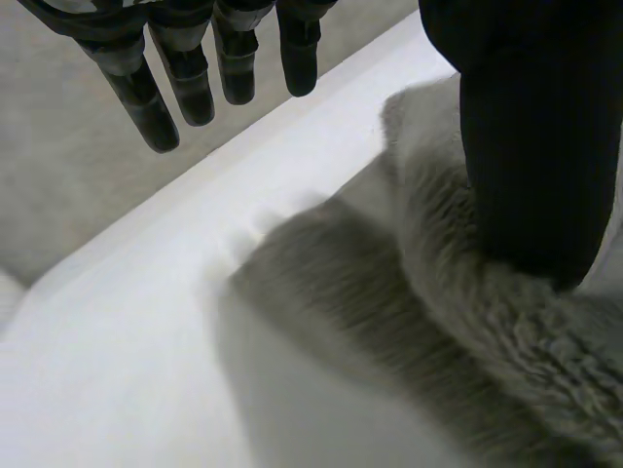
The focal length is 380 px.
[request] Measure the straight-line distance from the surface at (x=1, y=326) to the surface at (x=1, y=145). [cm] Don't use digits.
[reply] twenty-two centimetres
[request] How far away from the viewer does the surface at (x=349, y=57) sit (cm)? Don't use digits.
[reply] sixty-one centimetres
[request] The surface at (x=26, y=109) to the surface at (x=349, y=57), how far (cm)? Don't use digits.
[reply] forty-six centimetres
